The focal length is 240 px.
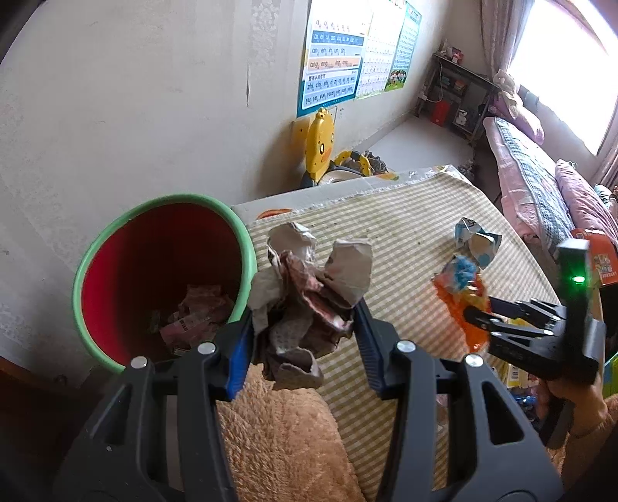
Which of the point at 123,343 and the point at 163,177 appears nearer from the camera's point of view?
the point at 123,343

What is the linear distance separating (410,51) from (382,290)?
60.51 inches

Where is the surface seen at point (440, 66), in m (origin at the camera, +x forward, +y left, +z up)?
(1.551, -1.285, 1.708)

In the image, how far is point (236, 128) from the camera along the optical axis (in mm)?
492

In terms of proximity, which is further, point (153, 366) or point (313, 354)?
point (313, 354)

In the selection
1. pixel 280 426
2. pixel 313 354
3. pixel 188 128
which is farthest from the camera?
pixel 188 128

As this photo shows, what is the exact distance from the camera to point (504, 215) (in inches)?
22.26

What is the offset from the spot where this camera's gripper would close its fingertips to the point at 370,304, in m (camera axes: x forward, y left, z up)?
(0.131, -0.074, -0.035)

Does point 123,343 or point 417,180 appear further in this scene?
point 417,180

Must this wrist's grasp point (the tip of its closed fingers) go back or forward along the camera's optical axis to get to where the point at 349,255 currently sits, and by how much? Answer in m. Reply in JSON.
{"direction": "back", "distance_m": 0.029}

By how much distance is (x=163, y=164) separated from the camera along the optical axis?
38.6 cm

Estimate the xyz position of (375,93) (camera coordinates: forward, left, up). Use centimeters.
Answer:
(99.9, -34.7, 76.0)

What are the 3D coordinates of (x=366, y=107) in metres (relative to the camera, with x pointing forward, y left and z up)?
(1.004, -0.289, 0.668)

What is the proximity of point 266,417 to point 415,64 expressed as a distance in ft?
6.40

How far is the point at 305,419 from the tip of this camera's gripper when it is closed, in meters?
0.10

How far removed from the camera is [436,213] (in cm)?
37.6

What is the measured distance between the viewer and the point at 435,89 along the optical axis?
1.75m

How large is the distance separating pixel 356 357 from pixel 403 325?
0.07 metres

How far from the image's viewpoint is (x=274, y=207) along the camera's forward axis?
0.34 metres

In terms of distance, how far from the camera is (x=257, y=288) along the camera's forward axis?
0.318ft

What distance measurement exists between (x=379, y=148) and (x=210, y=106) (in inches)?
48.31

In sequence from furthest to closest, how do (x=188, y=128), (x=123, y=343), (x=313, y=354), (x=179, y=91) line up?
(x=188, y=128) > (x=179, y=91) > (x=123, y=343) > (x=313, y=354)

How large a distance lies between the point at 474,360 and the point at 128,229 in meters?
0.39

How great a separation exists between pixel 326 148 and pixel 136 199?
582 millimetres

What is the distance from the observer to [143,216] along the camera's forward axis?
0.28 metres

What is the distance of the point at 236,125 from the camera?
48.7 centimetres

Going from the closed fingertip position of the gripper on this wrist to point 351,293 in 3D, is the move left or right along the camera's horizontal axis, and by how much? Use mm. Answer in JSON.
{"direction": "right", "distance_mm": 19}
